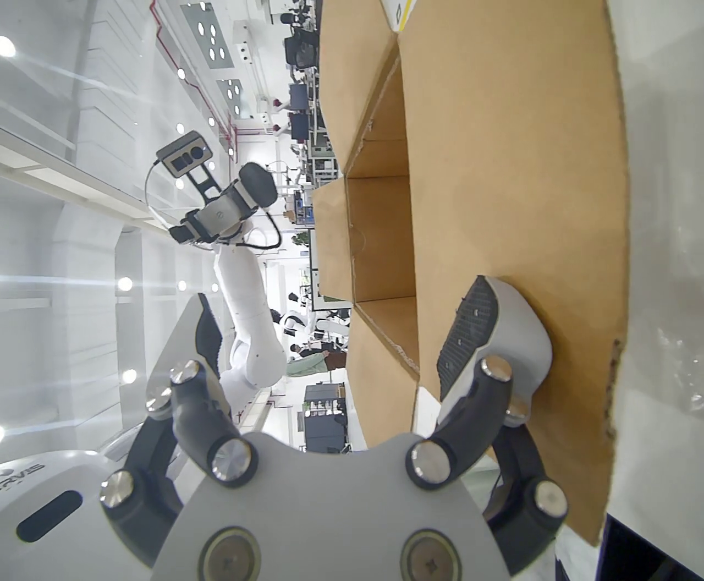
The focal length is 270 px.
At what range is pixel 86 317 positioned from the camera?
150.30 inches

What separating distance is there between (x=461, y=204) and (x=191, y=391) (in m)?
0.128

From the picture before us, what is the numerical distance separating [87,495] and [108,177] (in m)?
5.150

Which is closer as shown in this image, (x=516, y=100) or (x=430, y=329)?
(x=516, y=100)

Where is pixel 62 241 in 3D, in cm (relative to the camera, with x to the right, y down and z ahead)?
(-403.9, -57.1, 345.5)

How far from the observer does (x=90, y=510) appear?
24.1cm

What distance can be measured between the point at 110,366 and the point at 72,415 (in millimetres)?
855

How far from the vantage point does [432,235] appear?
5.87 inches

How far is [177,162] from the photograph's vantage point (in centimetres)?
34.7

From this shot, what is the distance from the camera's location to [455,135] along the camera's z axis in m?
0.119

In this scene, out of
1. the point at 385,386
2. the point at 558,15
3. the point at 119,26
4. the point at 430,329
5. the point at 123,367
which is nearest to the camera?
the point at 558,15

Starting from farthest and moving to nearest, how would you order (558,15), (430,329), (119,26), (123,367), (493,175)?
1. (123,367)
2. (119,26)
3. (430,329)
4. (493,175)
5. (558,15)

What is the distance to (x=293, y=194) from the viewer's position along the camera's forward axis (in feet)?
20.633

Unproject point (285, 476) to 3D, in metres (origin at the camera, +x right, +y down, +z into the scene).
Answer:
(-0.013, 0.042, 0.055)

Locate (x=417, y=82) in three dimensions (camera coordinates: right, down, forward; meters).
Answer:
(0.040, -0.112, 0.142)

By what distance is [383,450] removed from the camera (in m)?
0.060

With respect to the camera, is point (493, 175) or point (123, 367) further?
point (123, 367)

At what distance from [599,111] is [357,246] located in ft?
1.353

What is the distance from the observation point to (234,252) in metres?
0.480

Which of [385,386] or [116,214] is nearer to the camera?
[385,386]

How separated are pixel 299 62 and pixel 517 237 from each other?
15.243 feet

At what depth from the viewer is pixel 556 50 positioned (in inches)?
2.73

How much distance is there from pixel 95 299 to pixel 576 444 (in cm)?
560.7
